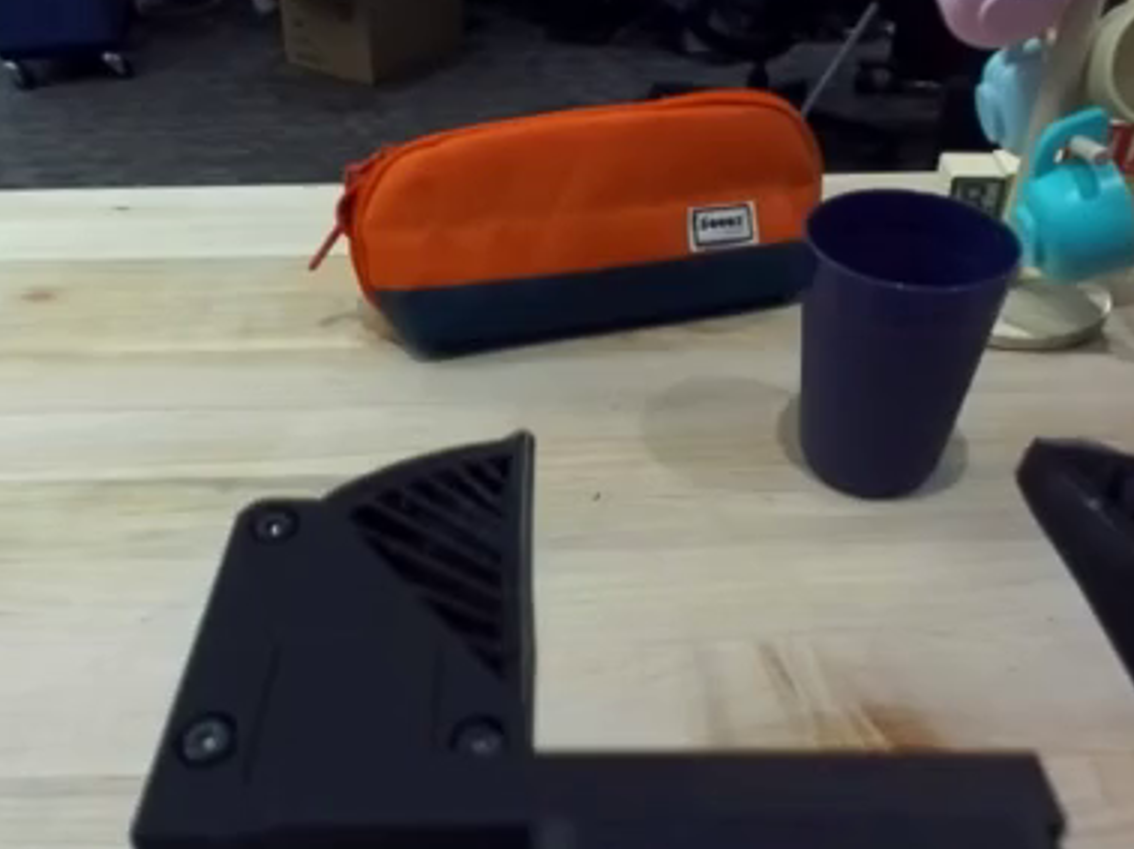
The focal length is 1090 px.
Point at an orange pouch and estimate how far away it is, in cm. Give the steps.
Pixel: (598, 217)
Opposite edges: (556, 116), (588, 332)
Size in the image = sqrt((588 - 556)**2 + (332 - 116)**2) = 218 px
Real size ~ 10.2 cm
Depth = focal length * real size / size in the image = 1090 * 10.2 / 218 = 51.0 cm
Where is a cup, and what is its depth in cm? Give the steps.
Pixel: (919, 259)
Opposite edges: (895, 496), (916, 194)
Size in the image = sqrt((916 - 895)**2 + (496 - 194)**2) = 303 px
Real size ~ 11.7 cm
Depth = focal length * real size / size in the image = 1090 * 11.7 / 303 = 42.1 cm
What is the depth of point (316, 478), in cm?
44.7
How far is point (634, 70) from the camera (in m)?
3.147
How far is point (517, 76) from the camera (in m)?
3.117
